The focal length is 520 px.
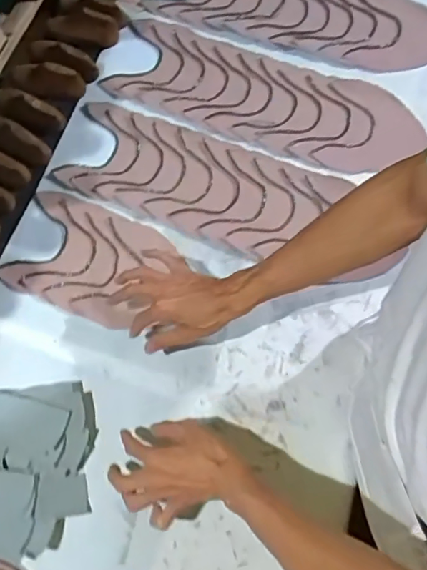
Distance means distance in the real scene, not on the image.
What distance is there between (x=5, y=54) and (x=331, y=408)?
711mm

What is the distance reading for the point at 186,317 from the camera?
635 millimetres

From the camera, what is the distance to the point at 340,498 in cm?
67.9

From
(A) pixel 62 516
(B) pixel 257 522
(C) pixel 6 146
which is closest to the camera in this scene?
(B) pixel 257 522

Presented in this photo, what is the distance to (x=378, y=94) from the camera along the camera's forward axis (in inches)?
33.60

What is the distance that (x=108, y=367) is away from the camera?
0.739m

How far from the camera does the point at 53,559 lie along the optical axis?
2.166 feet

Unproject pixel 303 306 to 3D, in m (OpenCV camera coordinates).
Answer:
(0.130, 0.029, 0.762)

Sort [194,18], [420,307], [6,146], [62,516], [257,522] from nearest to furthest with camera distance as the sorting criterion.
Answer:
1. [420,307]
2. [257,522]
3. [62,516]
4. [6,146]
5. [194,18]

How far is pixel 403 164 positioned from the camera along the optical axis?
0.494 meters

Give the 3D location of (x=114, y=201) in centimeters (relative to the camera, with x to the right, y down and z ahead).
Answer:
(-15.7, -13.3, 79.8)

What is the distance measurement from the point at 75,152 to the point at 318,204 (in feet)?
1.305

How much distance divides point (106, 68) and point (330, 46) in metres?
0.390

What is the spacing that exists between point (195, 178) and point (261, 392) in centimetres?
34.0

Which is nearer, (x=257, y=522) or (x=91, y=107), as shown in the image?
(x=257, y=522)

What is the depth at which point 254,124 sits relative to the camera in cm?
83.3

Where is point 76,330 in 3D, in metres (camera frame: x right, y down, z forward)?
(-0.201, 0.065, 0.746)

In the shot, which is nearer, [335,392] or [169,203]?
[335,392]

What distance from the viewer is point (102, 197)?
79.9 cm

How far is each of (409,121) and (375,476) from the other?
1.769 feet

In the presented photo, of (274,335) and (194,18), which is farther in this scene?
(194,18)

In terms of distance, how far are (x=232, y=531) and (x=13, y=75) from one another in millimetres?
776

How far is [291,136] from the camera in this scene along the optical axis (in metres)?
0.827
